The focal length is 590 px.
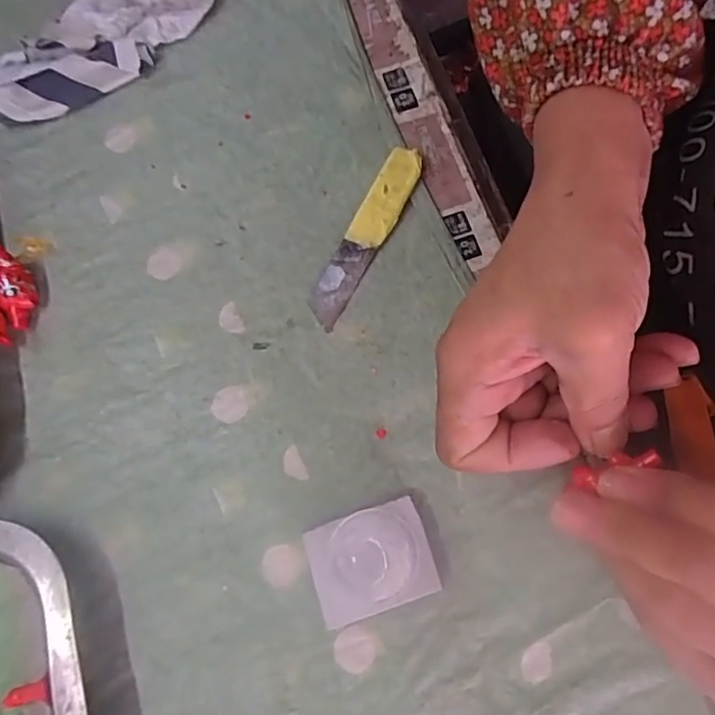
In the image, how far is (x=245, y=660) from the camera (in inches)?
10.09

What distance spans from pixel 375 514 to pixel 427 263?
4.95 inches

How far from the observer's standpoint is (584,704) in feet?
0.764

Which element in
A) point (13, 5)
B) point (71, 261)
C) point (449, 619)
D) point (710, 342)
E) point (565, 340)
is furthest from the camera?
point (13, 5)

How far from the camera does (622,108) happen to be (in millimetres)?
211

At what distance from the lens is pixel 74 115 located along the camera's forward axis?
0.343m

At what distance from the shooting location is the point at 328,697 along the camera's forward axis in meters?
0.248

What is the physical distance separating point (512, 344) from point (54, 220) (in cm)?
25.5

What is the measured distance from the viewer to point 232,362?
29.5 cm

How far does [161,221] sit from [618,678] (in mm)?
306

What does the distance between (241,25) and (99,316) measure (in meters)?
0.186

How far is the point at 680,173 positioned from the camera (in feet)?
0.929

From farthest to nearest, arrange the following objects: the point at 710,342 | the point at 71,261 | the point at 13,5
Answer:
the point at 13,5 → the point at 71,261 → the point at 710,342

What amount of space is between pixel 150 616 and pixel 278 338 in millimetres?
133

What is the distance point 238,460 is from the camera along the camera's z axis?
0.281 m

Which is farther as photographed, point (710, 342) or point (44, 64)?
point (44, 64)

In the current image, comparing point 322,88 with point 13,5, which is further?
point 13,5

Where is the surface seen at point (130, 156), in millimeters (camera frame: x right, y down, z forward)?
(-122, -110, 336)

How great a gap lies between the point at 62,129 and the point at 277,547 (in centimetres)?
25.6

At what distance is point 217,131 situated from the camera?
33.1 centimetres

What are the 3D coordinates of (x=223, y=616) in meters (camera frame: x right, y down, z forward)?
(-0.055, 0.110, 0.262)

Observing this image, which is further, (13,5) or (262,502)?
(13,5)

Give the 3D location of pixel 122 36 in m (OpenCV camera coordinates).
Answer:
(-0.131, -0.181, 0.345)
